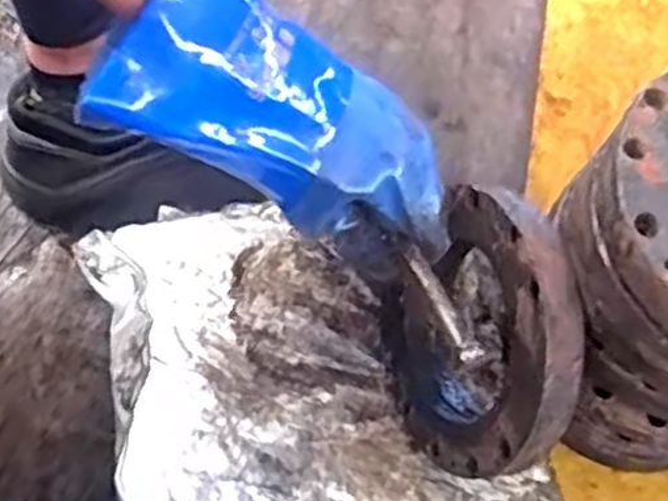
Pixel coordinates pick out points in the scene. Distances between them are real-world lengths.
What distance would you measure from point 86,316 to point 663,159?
0.45 metres

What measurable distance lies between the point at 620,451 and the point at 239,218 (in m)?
0.33

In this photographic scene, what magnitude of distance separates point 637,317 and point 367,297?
0.27 metres

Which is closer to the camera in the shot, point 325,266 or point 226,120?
point 226,120

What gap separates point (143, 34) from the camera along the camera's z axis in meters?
0.38

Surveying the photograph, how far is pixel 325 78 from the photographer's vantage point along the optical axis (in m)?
0.42

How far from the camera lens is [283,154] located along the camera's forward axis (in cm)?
42.0

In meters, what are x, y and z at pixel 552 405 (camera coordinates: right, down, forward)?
(0.135, 0.096, 0.537)

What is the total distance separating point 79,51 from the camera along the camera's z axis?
0.60 meters

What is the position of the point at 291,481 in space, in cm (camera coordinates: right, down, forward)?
(-3.1, 16.7, 63.7)

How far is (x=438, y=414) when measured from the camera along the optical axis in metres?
0.63

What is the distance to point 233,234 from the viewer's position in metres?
0.69

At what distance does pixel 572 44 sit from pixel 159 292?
0.48 meters

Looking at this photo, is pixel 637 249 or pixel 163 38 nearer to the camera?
pixel 163 38

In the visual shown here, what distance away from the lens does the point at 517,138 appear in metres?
0.80

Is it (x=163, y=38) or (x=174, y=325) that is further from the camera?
(x=174, y=325)

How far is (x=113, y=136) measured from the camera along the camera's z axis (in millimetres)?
654

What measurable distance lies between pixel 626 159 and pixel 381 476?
304mm

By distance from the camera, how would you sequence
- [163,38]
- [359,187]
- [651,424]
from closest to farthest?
1. [163,38]
2. [359,187]
3. [651,424]

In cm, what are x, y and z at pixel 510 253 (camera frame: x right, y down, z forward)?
(11.2, 0.2, 55.0)

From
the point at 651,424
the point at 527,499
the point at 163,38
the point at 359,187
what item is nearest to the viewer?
the point at 163,38

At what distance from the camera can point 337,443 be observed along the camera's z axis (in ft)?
2.17

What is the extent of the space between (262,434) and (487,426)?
6.92 inches
